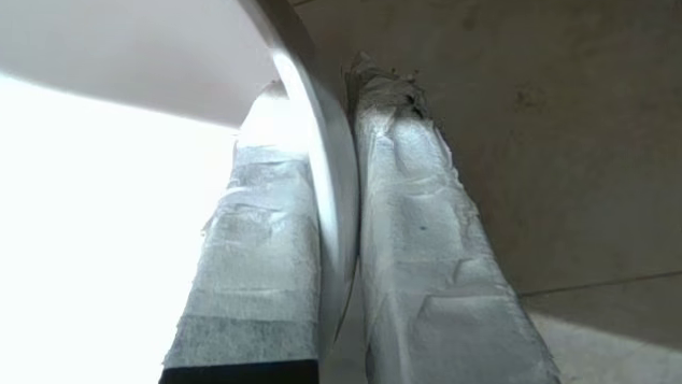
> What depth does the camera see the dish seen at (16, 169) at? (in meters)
0.150 metres
